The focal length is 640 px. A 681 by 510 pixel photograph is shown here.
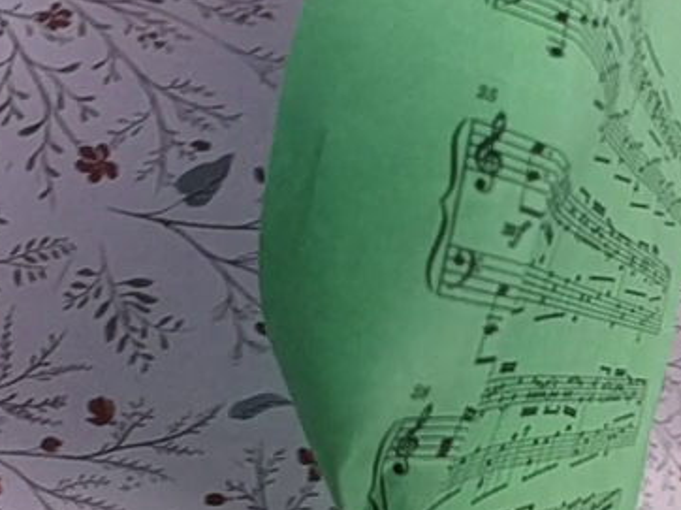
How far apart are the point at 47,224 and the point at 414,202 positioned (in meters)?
0.213

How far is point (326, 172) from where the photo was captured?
0.083 metres

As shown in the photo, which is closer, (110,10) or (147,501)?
(147,501)

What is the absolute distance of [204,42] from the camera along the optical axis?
29.9 cm

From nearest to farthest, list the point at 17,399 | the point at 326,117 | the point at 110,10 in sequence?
the point at 326,117 < the point at 17,399 < the point at 110,10

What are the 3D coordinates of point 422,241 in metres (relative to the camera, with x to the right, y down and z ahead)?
(0.011, -0.002, 0.083)

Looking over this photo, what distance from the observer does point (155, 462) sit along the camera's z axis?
24.8 centimetres

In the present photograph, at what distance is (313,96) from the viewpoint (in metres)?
0.083

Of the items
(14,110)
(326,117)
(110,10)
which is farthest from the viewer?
(110,10)

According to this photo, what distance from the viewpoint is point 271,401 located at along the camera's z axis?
0.907 ft

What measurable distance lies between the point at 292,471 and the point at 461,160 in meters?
0.222

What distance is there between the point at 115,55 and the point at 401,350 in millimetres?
247

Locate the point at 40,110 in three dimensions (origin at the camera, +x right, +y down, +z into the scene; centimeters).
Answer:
(-13.3, -6.2, 25.7)

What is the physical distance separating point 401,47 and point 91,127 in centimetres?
22.1

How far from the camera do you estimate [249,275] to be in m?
0.285

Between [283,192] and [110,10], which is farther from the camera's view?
[110,10]

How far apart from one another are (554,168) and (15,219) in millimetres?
228

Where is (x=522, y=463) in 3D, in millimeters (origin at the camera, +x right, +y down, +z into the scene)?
(42, 50, 141)

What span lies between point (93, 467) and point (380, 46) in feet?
0.718

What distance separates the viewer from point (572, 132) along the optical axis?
8.8cm

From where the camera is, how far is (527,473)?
14.4 cm

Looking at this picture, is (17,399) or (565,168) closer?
(565,168)

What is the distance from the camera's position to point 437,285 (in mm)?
84
